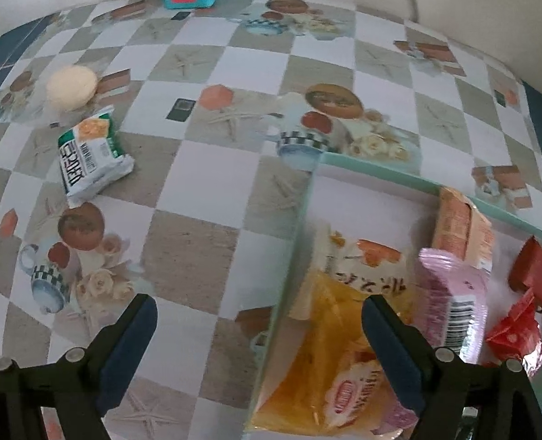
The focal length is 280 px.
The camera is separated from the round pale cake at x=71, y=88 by 0.190 m.
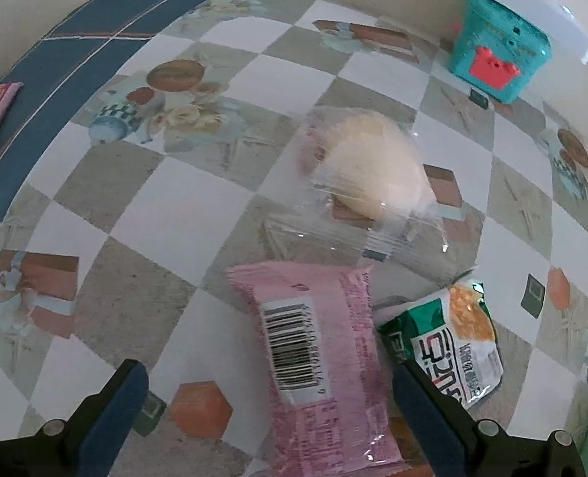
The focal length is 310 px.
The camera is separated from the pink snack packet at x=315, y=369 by 0.099 m.
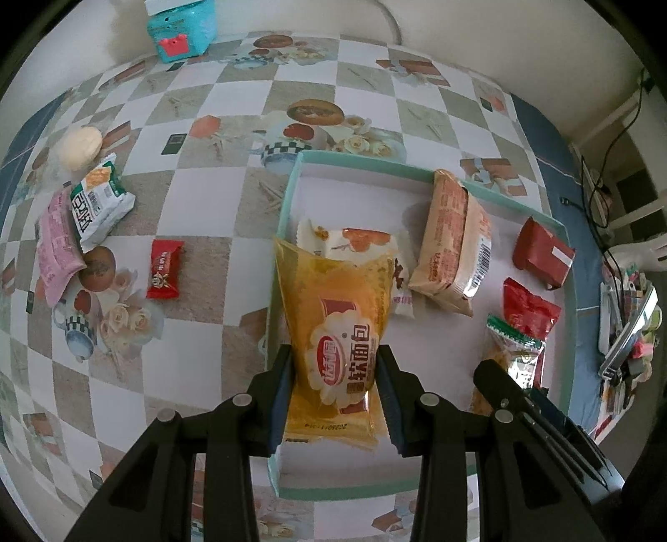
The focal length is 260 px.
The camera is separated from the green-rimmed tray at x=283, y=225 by 0.145 m.
